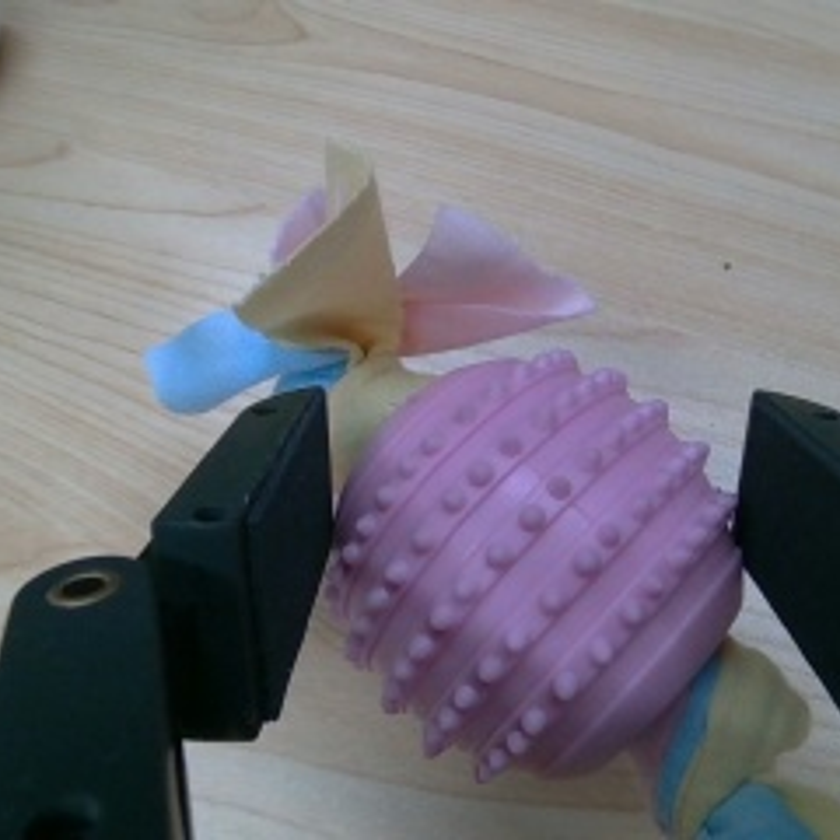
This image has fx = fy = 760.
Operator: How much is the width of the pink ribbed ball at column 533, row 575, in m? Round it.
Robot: 0.05 m
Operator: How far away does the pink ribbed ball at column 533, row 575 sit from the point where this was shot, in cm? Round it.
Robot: 8 cm
